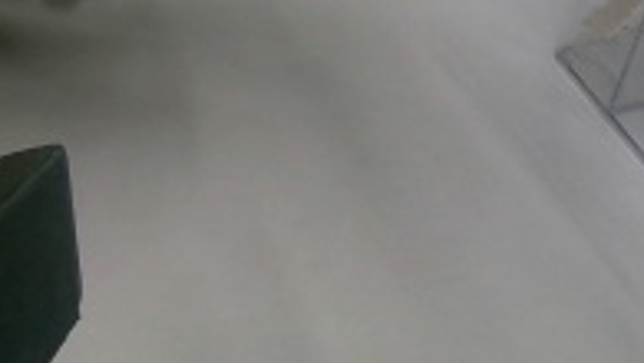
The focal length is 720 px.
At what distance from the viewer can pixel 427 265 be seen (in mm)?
242

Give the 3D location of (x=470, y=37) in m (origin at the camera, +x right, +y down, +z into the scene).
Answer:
(0.066, -0.064, 0.316)

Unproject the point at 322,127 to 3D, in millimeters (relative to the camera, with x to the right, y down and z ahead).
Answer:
(0, -22, 282)

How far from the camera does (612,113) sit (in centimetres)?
28.2

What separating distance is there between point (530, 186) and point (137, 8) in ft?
0.64

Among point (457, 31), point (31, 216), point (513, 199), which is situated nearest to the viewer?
point (31, 216)

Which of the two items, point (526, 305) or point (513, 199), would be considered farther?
point (513, 199)

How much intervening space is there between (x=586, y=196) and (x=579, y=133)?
0.103ft

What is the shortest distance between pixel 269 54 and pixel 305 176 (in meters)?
0.07

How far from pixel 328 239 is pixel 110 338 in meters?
0.08

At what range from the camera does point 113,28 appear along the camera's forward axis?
0.32m

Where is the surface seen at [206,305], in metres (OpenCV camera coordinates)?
(-0.037, 0.039, 0.233)

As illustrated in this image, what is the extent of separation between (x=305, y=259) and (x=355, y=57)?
0.343ft

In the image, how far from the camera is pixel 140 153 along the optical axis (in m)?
0.27

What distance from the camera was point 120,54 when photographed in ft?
1.01

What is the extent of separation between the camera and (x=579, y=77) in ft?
0.98

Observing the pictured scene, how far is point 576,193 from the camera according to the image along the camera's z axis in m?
0.26

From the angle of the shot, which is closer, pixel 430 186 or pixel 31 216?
pixel 31 216

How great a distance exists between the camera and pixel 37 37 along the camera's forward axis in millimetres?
317

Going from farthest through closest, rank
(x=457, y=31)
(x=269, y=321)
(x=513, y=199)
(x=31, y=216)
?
(x=457, y=31) > (x=513, y=199) > (x=269, y=321) > (x=31, y=216)

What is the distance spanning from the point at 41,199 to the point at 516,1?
0.29 meters

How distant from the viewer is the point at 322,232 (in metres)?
0.25
